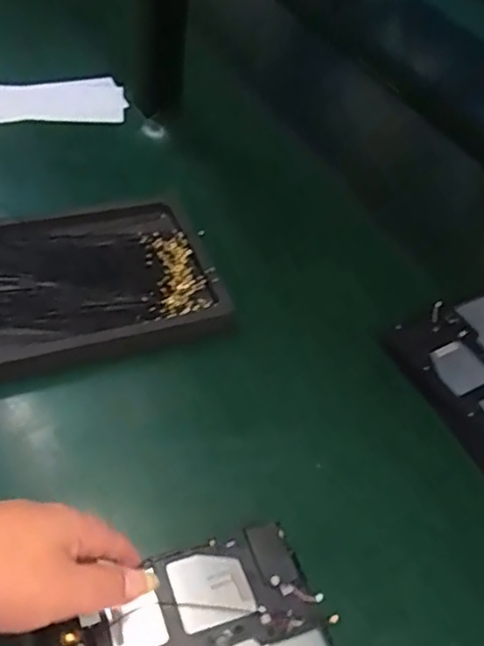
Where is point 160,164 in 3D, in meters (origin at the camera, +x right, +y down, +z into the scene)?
(-0.082, -0.158, 0.629)

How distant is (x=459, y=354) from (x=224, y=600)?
10.42 inches

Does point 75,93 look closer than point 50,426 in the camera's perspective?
No

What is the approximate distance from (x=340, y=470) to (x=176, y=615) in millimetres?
149

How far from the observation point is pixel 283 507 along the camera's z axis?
0.40 meters

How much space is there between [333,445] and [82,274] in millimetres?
237

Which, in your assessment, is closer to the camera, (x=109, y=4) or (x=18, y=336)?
(x=18, y=336)

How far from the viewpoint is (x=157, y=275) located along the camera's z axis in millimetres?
498

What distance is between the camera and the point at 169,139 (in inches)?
25.57

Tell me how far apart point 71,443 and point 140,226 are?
21.6 centimetres

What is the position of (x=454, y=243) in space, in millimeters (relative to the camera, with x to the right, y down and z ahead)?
(346, -129, 1047)

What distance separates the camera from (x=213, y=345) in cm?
47.6

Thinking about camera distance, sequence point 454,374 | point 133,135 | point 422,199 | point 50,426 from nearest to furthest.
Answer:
point 50,426 → point 454,374 → point 133,135 → point 422,199

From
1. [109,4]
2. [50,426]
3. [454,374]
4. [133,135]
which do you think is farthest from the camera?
[109,4]

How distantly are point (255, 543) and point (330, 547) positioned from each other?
46 mm

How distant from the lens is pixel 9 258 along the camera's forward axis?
1.617 ft

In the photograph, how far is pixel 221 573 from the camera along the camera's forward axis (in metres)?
0.36

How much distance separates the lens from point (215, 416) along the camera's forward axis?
0.44m

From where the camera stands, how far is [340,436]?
440mm

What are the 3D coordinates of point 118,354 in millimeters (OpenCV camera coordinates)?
(-91, 23, 458)

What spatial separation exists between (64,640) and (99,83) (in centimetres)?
59.5

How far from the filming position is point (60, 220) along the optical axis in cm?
53.8

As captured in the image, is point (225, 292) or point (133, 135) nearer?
point (225, 292)
